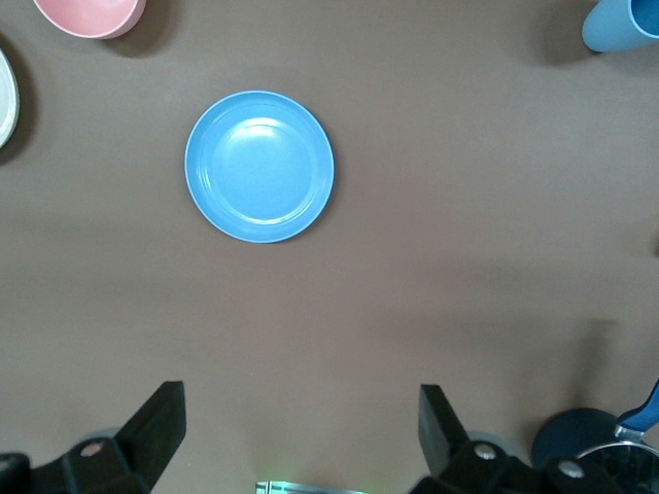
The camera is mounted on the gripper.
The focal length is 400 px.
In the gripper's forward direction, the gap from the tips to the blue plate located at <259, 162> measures 0.397 m.
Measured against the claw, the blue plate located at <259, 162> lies left.
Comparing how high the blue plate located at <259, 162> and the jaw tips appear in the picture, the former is higher.
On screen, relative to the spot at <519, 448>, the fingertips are higher.
